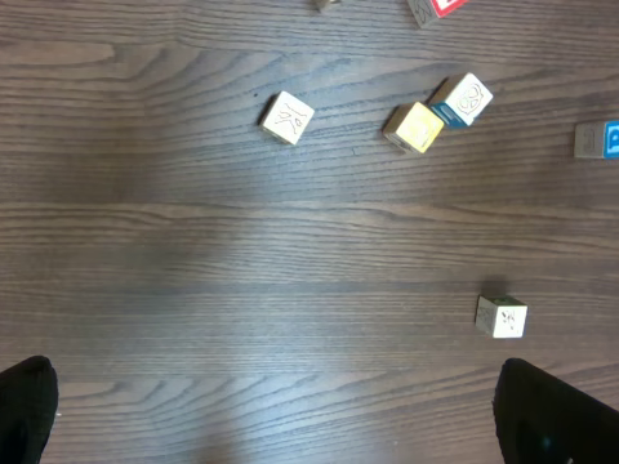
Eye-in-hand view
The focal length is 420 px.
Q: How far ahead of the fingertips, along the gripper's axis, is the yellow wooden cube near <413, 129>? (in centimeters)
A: Estimated 25.9 cm.
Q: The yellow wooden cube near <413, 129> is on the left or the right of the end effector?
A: Right, judging by the image.
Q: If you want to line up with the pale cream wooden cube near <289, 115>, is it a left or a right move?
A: The answer is right.
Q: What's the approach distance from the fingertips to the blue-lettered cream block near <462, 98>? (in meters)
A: Something like 0.269 m.
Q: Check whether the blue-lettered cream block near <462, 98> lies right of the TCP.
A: Yes.
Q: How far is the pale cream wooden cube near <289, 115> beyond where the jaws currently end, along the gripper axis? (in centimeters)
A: About 25.0 cm, forward only.
